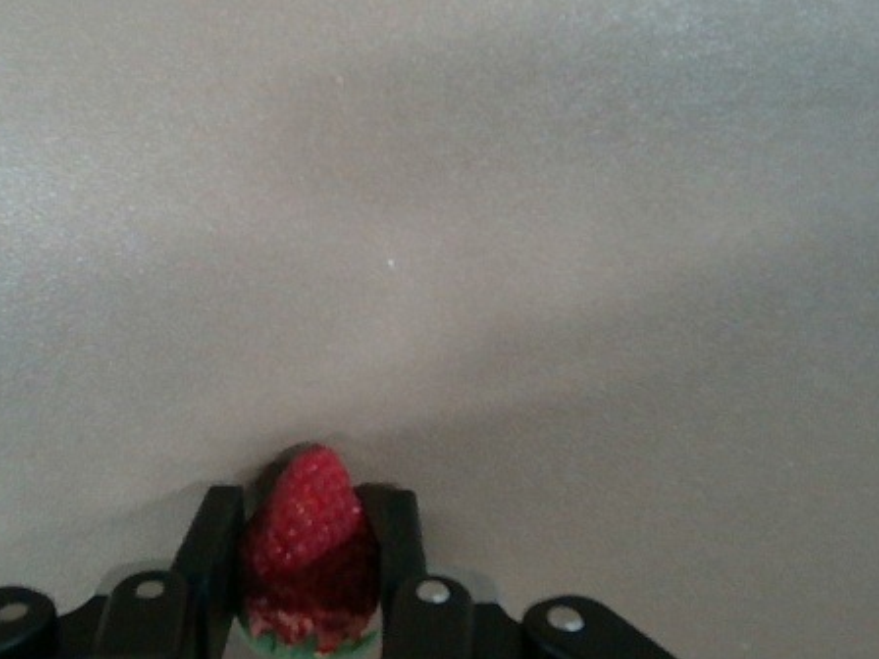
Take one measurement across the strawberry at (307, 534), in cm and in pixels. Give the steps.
Real span ~ 3.7 cm
Edge pixels: (303, 452), (315, 656)
Span in the image = sqrt((315 - 303)**2 + (656 - 452)**2) = 204 px
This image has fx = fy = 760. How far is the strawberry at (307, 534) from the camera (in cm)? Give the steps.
Depth = focal length * real span / span in the image = 760 * 3.7 / 204 = 13.8 cm
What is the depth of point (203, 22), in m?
0.145
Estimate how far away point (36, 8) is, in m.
0.144
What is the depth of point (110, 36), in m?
0.145
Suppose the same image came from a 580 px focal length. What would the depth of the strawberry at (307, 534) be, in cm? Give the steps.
Depth = focal length * real span / span in the image = 580 * 3.7 / 204 = 10.5 cm
